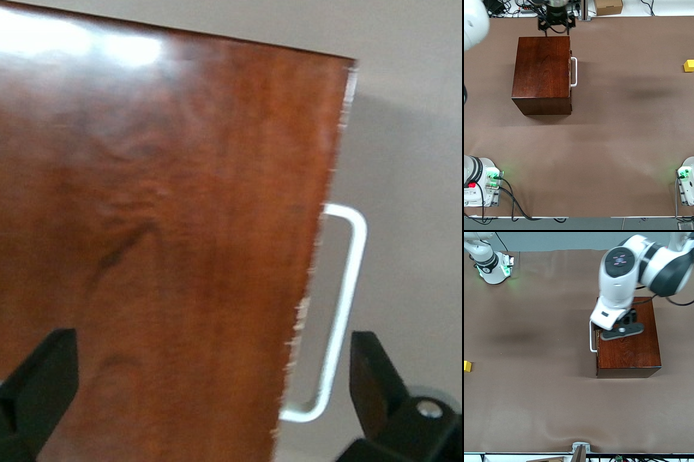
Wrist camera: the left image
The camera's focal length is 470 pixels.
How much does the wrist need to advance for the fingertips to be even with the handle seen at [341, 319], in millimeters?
166 mm

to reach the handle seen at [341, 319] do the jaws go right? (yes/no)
yes

